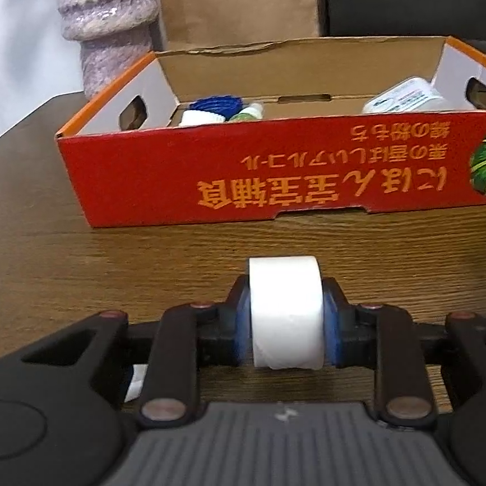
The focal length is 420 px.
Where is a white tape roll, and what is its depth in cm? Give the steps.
Location: (285, 286)
Edges: (285, 257), (288, 368)
Size in the image = √((288 − 285)² + (368 − 257)²) = 111 px
Actual size ≈ 3.5 cm
Depth = focal length × actual size ÷ size in the image = 420 × 3.5 ÷ 111 = 13.2 cm
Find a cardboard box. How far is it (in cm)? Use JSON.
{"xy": [313, 155], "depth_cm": 24.2}
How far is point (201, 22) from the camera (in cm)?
50.4
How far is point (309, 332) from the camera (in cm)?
11.8
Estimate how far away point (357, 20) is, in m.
0.45
